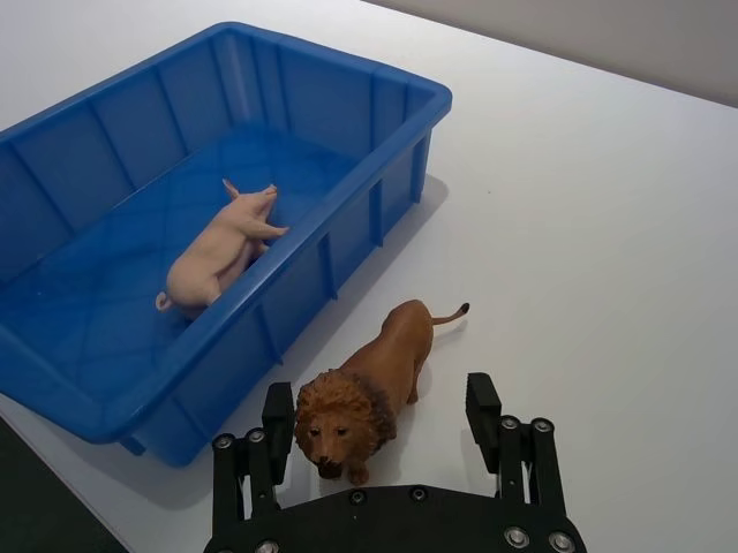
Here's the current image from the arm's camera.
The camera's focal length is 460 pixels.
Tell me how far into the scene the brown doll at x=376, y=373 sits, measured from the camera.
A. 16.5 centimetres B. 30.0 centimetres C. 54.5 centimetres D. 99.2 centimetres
A. 16.5 centimetres
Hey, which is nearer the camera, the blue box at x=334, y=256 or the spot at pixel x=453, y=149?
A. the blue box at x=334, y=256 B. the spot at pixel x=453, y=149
A. the blue box at x=334, y=256
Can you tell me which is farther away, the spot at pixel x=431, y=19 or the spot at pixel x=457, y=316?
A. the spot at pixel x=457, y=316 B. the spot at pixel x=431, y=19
B. the spot at pixel x=431, y=19
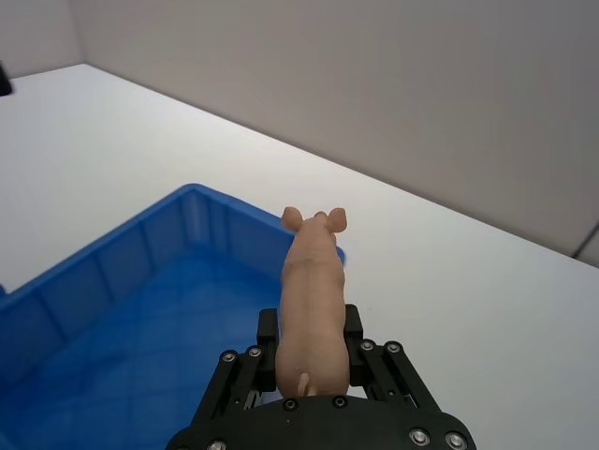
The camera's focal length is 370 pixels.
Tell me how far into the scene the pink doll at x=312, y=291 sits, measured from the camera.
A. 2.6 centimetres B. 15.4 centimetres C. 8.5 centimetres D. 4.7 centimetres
B. 15.4 centimetres
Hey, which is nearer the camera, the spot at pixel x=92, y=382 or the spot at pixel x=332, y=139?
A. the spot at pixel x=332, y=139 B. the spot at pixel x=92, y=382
B. the spot at pixel x=92, y=382
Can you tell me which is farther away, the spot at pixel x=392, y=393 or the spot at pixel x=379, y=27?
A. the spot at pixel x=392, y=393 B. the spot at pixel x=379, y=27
B. the spot at pixel x=379, y=27
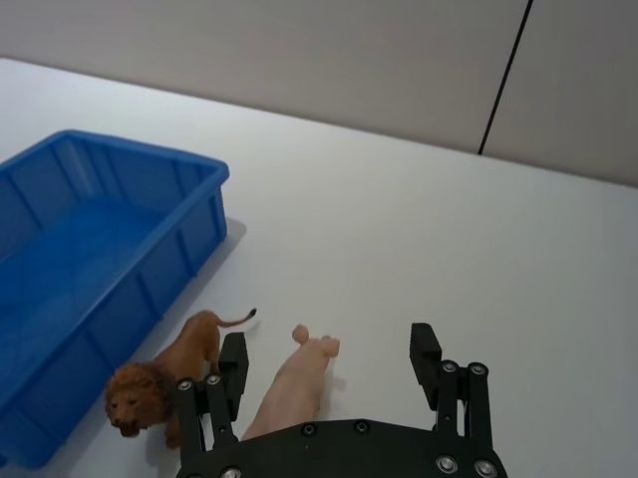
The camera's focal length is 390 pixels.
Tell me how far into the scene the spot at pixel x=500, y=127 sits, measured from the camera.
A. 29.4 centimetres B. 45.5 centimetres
B. 45.5 centimetres
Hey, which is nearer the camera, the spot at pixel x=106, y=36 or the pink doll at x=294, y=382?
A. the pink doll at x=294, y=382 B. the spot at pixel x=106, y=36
A. the pink doll at x=294, y=382
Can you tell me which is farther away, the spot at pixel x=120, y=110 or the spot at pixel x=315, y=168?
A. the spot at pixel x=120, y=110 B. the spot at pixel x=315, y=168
A. the spot at pixel x=120, y=110
